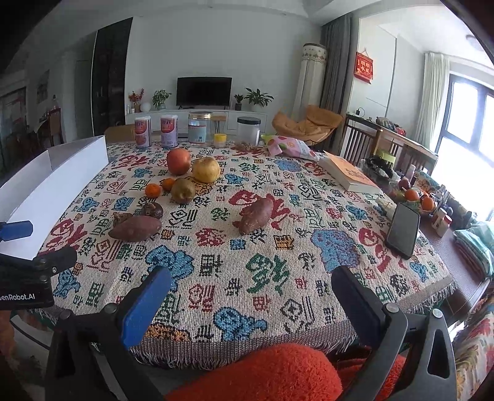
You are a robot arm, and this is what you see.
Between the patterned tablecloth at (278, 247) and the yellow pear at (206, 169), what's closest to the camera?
The patterned tablecloth
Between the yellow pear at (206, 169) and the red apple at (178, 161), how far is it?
8.1 cm
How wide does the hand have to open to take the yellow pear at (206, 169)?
6.6 cm
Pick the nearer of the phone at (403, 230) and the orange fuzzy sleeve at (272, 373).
The orange fuzzy sleeve
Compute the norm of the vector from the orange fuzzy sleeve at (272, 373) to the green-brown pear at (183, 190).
31.9 cm
